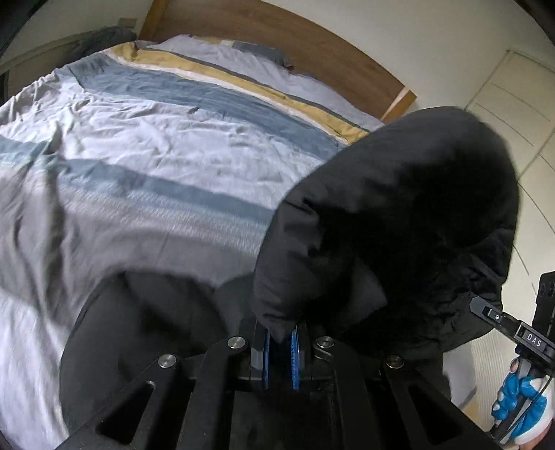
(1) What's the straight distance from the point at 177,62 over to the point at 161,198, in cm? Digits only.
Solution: 86.8
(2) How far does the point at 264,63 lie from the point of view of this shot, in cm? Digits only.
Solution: 95.2
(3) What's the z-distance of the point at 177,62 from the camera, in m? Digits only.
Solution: 0.737
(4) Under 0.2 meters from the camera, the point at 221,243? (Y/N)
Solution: N.
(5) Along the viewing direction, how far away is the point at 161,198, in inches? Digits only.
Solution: 11.9
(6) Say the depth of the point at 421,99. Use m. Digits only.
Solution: 1.214
